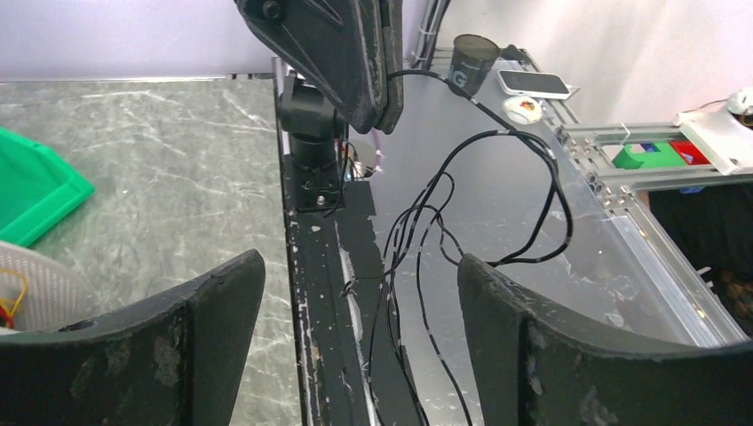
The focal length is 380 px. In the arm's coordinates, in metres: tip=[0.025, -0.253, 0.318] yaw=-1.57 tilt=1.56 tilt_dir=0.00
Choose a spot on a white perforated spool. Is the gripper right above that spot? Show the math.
White perforated spool: pixel (59, 303)
Spot straight below the gripper: (332, 419)
Error right in the picture ≈ -0.267 m
Error up in the picture ≈ 0.074 m
Picture right, in the arm's axes = (cos(yaw), sin(yaw)) = (cos(-1.57), sin(-1.57)) = (0.001, -1.000)
Picture up, in the arm's axes = (-sin(yaw), cos(yaw)) = (1.000, 0.001)
Move = error right × picture right + error up × picture up = -0.267 × (0.001, -1.000) + 0.074 × (1.000, 0.001) = (0.074, 0.267) m
Target = tip + move = (0.025, -0.253) + (0.074, 0.267) = (0.099, 0.014) m
Distance to move = √(0.074² + 0.267²) = 0.277 m
Lined up (within 0.02 m)? 0.277 ≥ 0.02, so no
